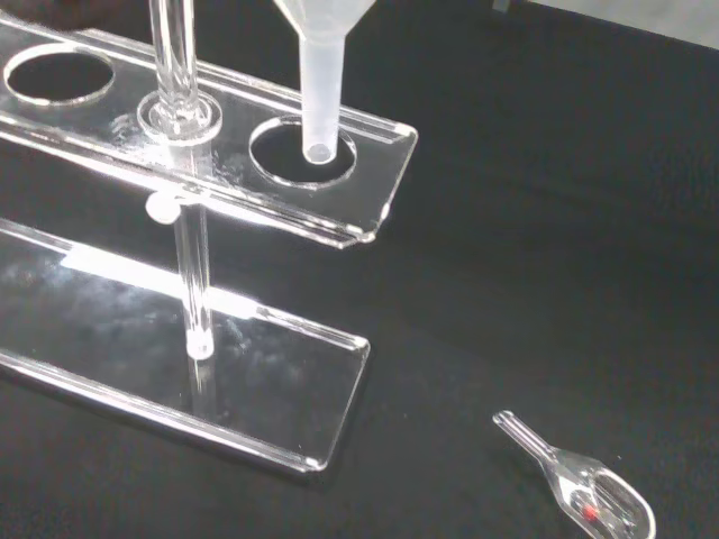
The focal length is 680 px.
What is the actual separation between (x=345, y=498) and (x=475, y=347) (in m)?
0.141

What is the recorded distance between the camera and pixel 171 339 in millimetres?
440

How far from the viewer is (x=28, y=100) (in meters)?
0.288

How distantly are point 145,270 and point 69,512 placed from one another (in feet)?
0.552

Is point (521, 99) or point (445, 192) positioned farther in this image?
point (521, 99)

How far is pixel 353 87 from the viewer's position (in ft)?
2.092

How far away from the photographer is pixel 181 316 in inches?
17.82

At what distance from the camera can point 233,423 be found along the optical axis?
409 millimetres

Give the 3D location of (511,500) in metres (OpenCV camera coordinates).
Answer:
(0.087, 0.134, 0.402)

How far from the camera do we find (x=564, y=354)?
47.6cm

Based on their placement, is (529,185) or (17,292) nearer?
(17,292)

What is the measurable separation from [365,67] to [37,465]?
1.462 ft

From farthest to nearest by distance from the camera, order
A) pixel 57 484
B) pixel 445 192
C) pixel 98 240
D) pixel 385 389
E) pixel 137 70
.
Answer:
pixel 445 192, pixel 98 240, pixel 385 389, pixel 57 484, pixel 137 70

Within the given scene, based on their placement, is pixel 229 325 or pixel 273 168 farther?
pixel 229 325

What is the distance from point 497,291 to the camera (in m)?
0.505

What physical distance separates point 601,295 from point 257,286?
0.836ft

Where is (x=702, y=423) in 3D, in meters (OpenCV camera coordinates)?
(0.223, 0.101, 0.454)

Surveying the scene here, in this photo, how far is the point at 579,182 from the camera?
0.594m

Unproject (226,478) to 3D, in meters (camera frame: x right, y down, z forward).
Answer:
(-0.076, 0.117, 0.387)

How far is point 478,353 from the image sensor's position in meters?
0.467

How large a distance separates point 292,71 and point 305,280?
0.257m

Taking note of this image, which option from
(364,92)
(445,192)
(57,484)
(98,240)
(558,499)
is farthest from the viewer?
(364,92)

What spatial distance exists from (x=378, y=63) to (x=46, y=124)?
42.7 cm
